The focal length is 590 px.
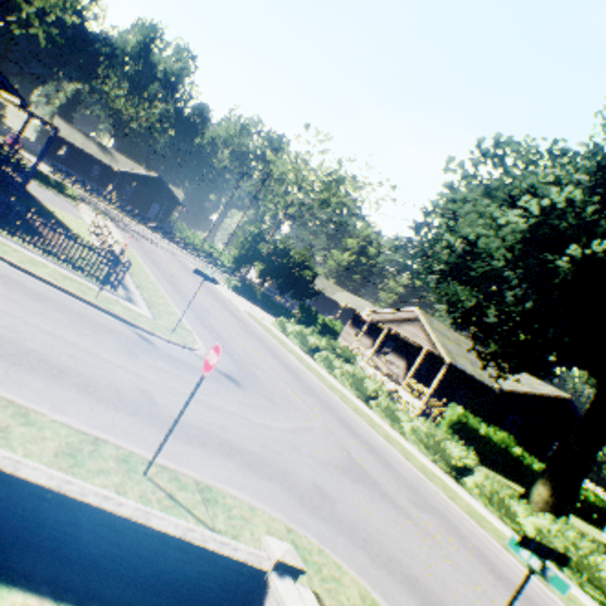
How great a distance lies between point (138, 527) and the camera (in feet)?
20.7

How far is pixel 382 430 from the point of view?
90.8 ft

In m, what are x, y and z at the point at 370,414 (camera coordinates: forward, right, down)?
(30.34, 3.07, 5.38)

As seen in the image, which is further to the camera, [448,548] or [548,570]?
[448,548]

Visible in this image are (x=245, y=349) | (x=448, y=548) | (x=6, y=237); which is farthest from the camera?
(x=245, y=349)

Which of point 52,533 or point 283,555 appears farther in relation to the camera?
point 283,555

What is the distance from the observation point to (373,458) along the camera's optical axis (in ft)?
69.6

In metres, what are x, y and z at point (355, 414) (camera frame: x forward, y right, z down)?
(27.44, 2.14, 4.89)

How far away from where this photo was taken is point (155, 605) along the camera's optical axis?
252 inches

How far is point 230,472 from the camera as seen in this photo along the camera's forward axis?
11518 mm

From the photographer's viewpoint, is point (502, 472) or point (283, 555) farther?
point (502, 472)

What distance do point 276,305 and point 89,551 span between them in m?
52.6

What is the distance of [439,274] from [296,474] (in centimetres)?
2141

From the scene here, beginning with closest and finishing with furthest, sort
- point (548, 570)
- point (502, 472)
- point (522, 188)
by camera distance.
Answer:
point (548, 570) < point (522, 188) < point (502, 472)

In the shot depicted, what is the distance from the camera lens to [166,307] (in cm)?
2416

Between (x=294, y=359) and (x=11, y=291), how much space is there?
69.0ft

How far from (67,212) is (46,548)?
113 feet

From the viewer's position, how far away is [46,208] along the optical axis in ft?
107

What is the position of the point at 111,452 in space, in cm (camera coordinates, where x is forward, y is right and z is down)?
(891, -299, 230)

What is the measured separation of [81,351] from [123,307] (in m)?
6.64

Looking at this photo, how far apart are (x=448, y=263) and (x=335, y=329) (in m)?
29.7

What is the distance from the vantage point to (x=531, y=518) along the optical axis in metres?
23.6

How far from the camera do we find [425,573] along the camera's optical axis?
43.0 feet
